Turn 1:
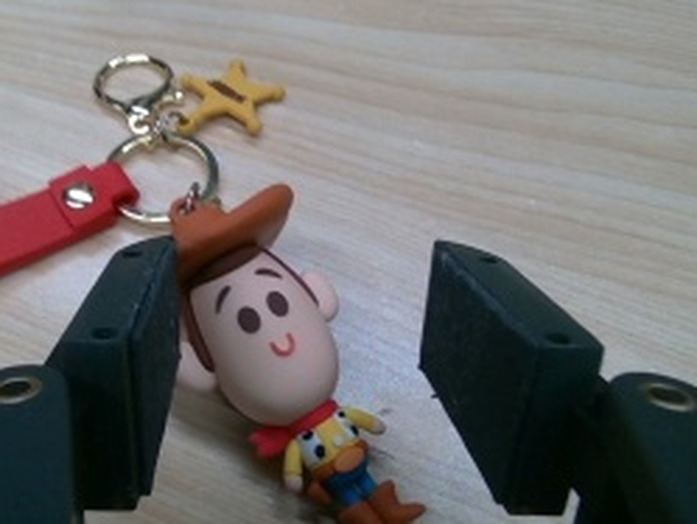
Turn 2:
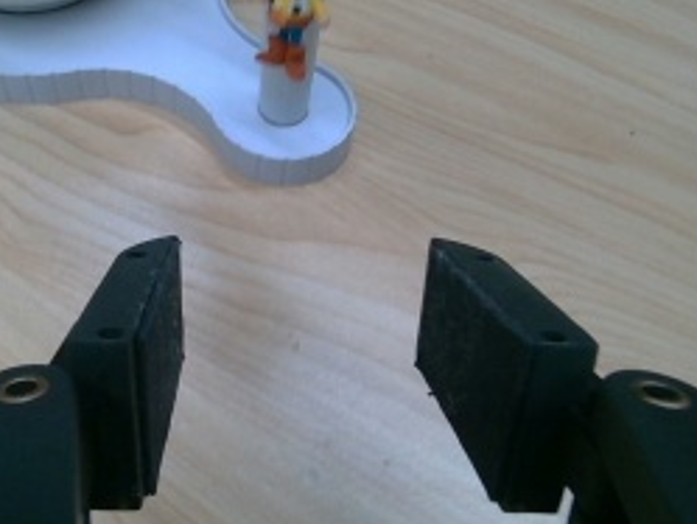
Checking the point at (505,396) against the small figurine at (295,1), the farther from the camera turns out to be the small figurine at (295,1).
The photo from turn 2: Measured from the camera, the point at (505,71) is 29.8 cm away.
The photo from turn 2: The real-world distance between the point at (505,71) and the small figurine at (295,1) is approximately 13.6 cm.
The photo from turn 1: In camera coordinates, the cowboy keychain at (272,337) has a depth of 11.0 cm.
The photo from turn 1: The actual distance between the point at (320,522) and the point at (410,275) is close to 6.0 cm.
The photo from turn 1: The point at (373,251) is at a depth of 15.2 cm.
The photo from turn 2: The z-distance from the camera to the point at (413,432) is 19.4 cm.
